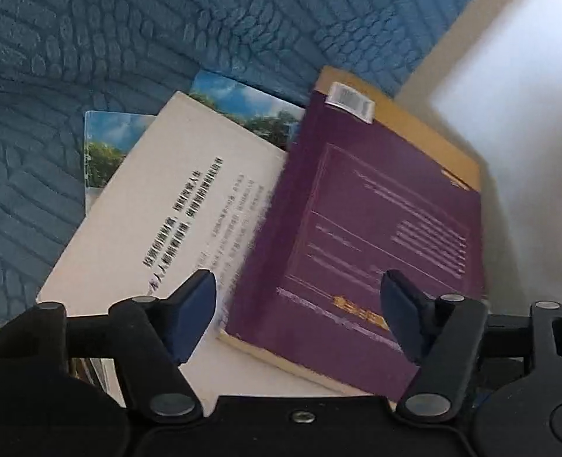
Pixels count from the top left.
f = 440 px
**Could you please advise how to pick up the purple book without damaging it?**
Hold it closed, gripping gently across the spine

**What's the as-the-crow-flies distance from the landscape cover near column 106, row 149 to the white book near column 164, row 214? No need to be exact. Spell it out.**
two inches

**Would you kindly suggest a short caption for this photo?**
Gripper over a pile of overlapping books

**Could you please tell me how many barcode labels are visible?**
One

